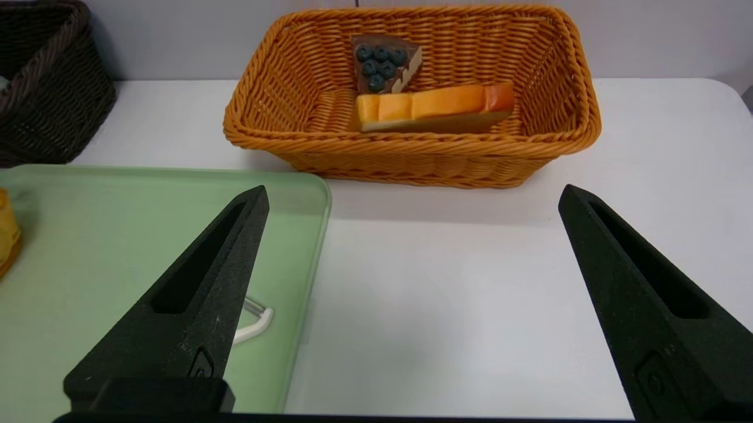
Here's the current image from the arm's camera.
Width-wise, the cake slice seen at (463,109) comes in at 3.1 centimetres.
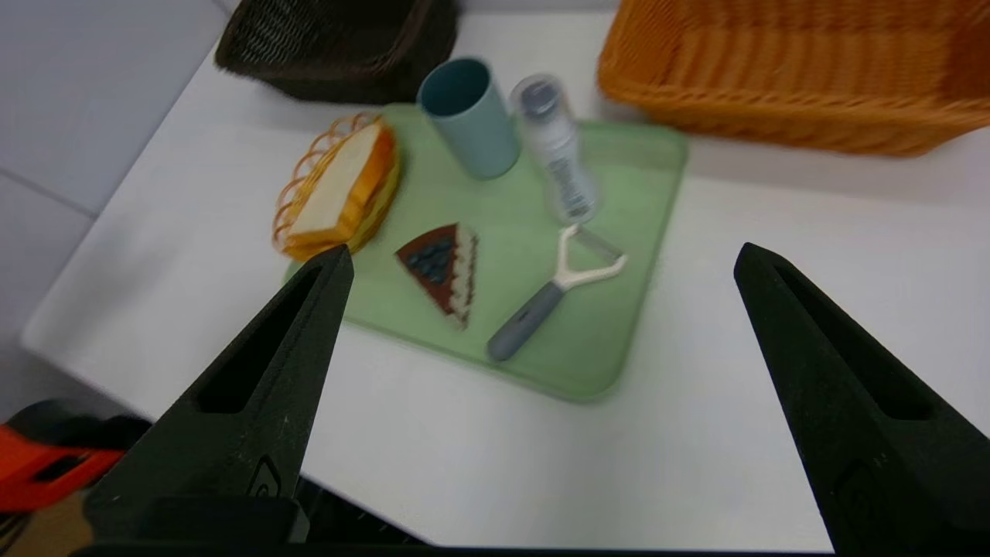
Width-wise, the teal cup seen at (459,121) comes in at 6.3 centimetres.
